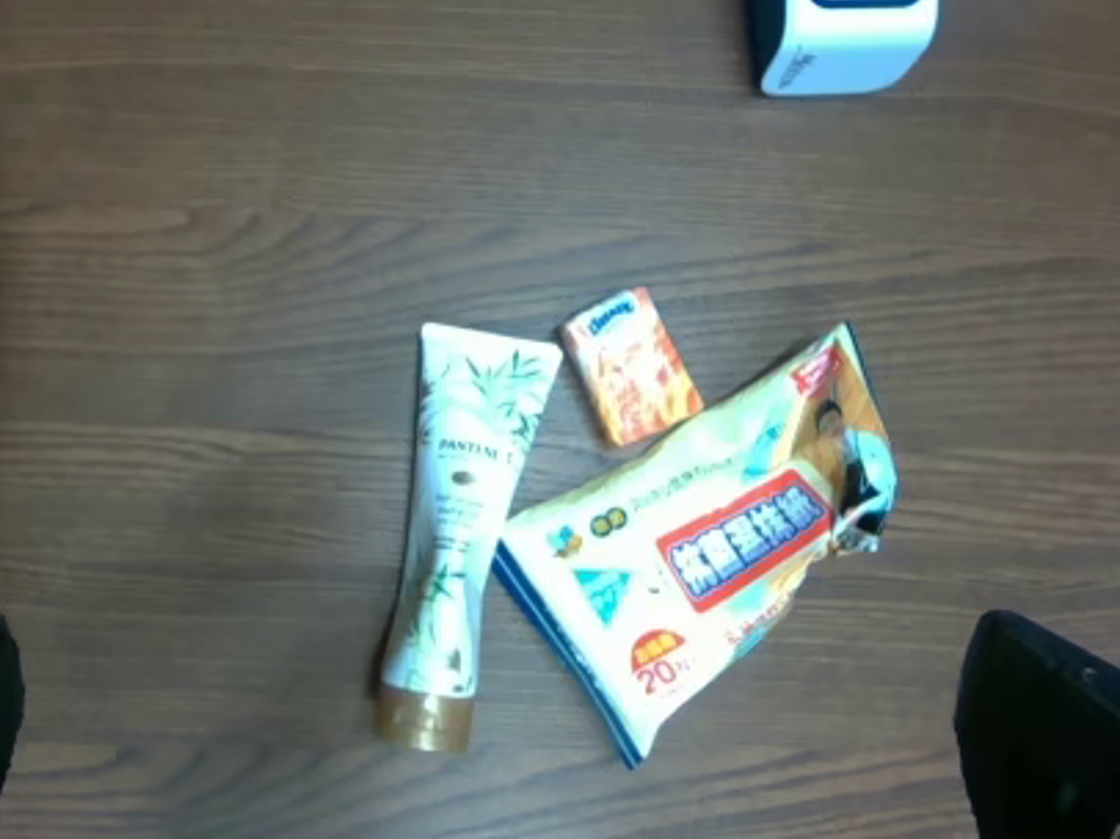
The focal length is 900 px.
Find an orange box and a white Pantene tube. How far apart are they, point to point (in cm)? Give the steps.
Orange box: pixel (619, 343), depth ~ 48.3 cm
White Pantene tube: pixel (484, 371), depth ~ 48.1 cm
Offset across the image ~ 7.4 cm
Depth offset = 48.3 - 48.1 = 0.2 cm
Distance = sqrt(offset across the image**2 + depth offset**2) = sqrt(7.4**2 + 0.2**2) = 7.4 cm
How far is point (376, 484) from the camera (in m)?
0.487
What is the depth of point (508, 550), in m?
0.469
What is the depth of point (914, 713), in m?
0.491
